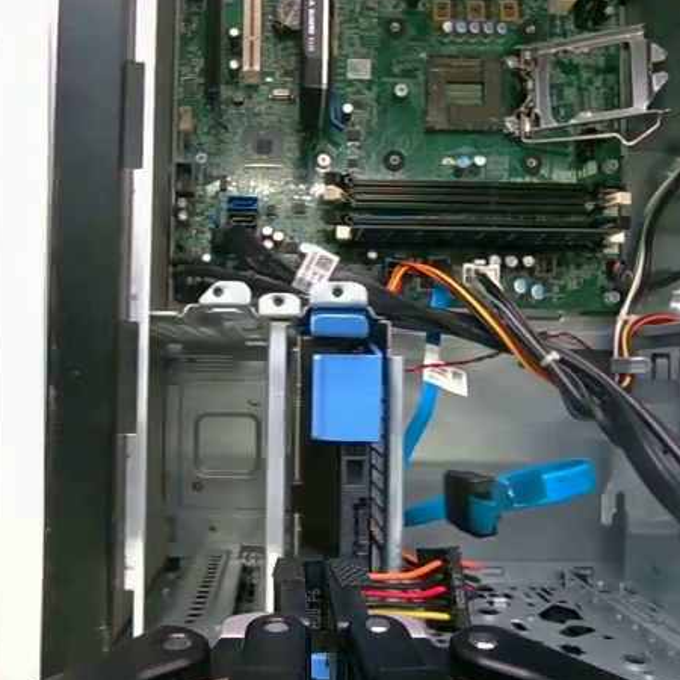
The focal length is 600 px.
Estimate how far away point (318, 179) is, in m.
0.326
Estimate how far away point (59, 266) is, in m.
0.166
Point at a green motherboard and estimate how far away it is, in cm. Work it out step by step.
Position in the image: (420, 92)
Endpoints: (175, 144), (619, 150)
Size in the image = √((619 − 175)² + (150 − 144)²) = 444 px
True size ≈ 24.2 cm
Distance from the camera = focal length × true size / size in the image = 600 × 24.2 / 444 = 32.7 cm
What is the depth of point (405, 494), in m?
0.337
